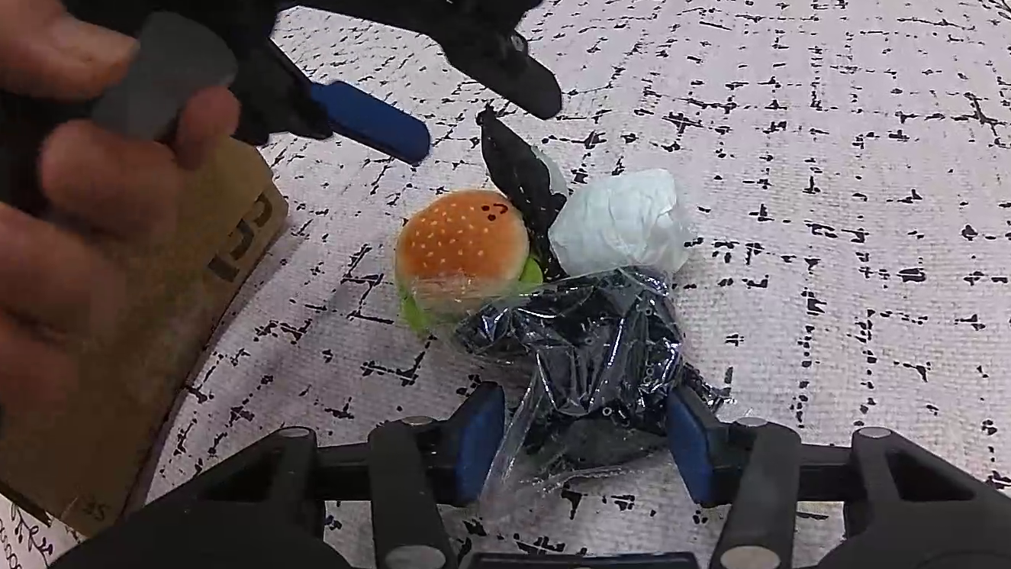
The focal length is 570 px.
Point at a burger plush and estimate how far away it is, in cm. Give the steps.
Pixel: (463, 250)
Endpoints: (396, 278), (525, 226)
Apparent size = √((525 − 396)² + (278 − 226)²) = 139 px
Actual size ≈ 4.9 cm
Distance = focal length × actual size ÷ apparent size = 570 × 4.9 ÷ 139 = 20.1 cm
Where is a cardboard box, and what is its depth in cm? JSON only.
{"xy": [129, 391], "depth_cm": 17.0}
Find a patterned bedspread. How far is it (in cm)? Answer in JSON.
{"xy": [925, 156], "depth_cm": 21.6}
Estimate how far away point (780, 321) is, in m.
0.180
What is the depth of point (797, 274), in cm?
19.1
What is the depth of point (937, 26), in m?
0.281
